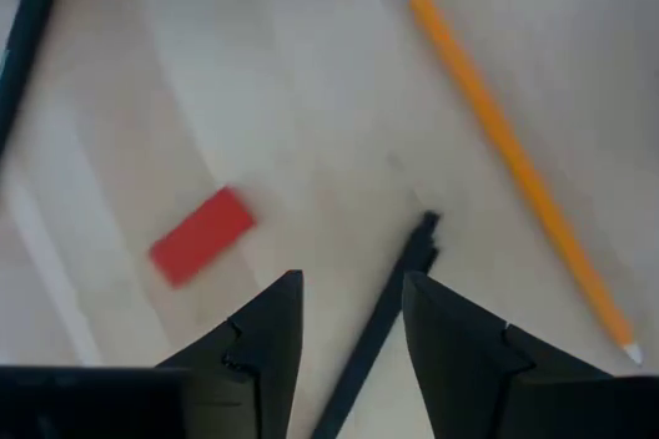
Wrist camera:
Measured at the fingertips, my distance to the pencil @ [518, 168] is 9.0 centimetres.
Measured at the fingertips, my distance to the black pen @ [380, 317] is 6.1 centimetres.
